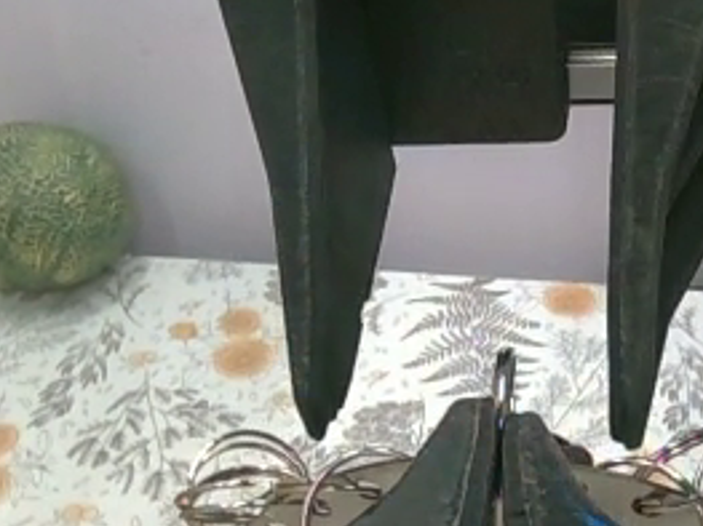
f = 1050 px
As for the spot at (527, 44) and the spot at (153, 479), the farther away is the spot at (153, 479).
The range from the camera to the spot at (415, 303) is 30.4 in.
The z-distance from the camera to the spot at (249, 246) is 34.0 in.
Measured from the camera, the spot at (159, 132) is 32.3 in away.
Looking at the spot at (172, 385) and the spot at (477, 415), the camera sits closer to the spot at (477, 415).
